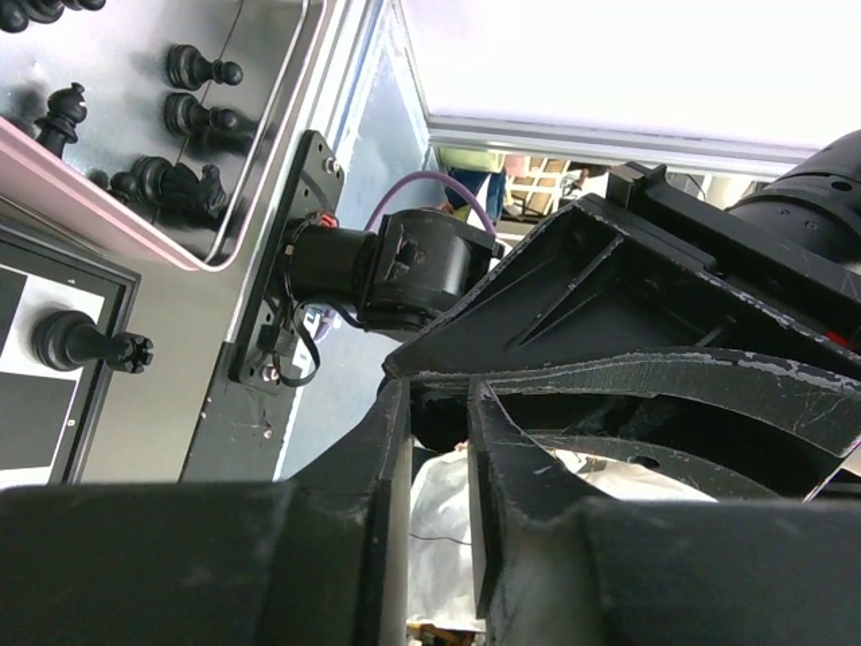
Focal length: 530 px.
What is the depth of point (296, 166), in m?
0.392
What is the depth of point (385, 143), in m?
0.575
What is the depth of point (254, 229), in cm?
36.1
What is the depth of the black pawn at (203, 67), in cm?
24.4
